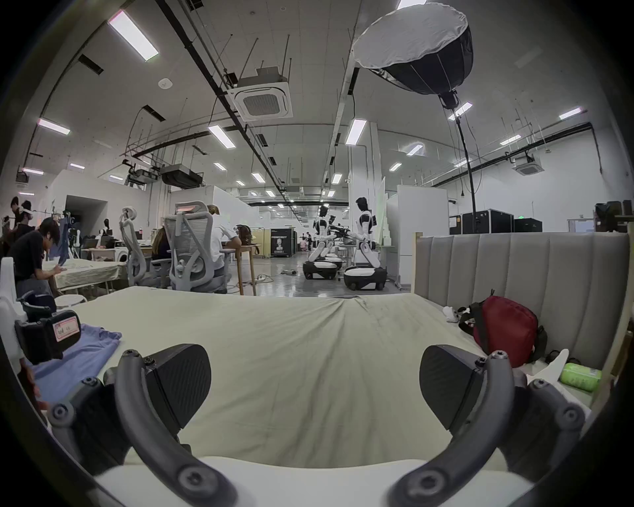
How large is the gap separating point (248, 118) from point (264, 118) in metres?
0.317

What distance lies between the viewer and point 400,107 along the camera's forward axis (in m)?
4.153

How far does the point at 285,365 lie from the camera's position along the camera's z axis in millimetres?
418

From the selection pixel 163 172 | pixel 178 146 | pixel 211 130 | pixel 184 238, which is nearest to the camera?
pixel 184 238

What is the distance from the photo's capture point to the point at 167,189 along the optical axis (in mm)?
5738

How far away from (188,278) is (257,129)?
649.1 cm

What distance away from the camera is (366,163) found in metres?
5.714

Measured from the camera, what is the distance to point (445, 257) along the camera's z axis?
2.497 ft

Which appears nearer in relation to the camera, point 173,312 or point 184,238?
point 173,312

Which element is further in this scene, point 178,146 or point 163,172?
point 178,146

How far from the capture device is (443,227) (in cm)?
277.5

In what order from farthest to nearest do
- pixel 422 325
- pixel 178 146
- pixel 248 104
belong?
1. pixel 178 146
2. pixel 248 104
3. pixel 422 325

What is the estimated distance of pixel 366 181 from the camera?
18.961ft

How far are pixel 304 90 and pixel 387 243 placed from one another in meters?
4.464

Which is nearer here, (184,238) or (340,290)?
(184,238)

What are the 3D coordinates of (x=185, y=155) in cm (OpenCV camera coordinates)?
(-520.6, -388.2, 557.7)

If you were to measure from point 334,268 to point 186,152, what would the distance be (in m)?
7.184

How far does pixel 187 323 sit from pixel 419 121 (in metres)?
7.371

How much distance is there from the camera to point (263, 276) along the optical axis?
13.121ft

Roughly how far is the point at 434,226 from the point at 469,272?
8.721ft

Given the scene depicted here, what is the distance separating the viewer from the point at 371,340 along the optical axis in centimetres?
54.4

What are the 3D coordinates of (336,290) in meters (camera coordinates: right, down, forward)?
(0.313, 0.596, 3.017)

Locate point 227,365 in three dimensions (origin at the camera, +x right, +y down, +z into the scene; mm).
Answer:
(-226, 282, 385)
